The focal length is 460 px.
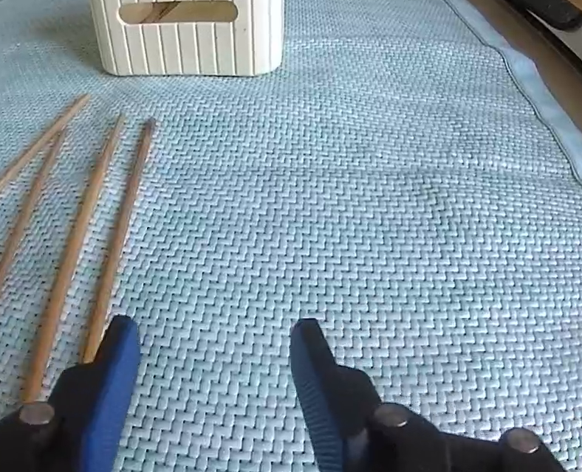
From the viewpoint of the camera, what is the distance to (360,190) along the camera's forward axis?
0.879 ft

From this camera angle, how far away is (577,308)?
21.2cm

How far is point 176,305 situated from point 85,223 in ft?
0.239

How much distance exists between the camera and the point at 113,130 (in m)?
0.289

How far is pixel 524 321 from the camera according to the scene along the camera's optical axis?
8.10 inches

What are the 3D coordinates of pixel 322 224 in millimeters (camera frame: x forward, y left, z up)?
(246, -17, 6)

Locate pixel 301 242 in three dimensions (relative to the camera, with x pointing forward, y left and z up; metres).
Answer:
(0.236, -0.006, -0.003)

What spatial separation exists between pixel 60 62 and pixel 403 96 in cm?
32.7

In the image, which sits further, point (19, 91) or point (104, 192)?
point (19, 91)

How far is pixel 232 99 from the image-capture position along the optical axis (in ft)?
1.043

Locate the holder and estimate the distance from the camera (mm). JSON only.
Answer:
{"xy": [184, 7], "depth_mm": 314}

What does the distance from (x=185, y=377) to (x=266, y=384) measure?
34mm

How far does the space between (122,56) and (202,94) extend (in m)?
0.089

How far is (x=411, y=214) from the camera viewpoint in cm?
25.4

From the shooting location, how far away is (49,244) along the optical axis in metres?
0.218

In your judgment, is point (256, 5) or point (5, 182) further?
point (256, 5)

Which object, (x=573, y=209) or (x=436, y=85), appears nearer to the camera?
(x=573, y=209)

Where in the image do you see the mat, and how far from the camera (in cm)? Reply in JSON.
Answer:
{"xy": [368, 177], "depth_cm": 27.5}

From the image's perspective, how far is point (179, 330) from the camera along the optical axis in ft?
0.637
